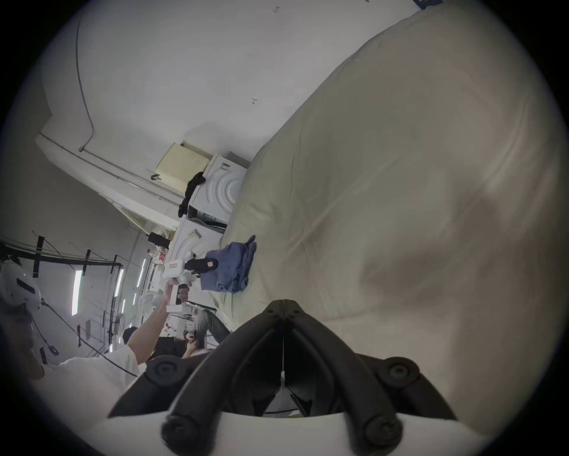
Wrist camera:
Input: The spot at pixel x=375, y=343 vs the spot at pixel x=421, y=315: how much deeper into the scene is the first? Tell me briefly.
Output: Around 22 mm deeper.
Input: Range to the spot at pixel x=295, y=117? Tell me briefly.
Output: Estimated at 759 mm.
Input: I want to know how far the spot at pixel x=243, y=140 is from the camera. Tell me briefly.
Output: 1313 mm, roughly.
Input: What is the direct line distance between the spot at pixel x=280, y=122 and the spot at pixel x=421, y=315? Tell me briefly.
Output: Just about 1297 mm.
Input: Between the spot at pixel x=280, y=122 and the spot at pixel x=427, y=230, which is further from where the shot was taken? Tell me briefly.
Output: The spot at pixel x=280, y=122 is the farther one.
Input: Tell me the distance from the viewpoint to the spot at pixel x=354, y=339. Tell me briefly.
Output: 137 mm or so.
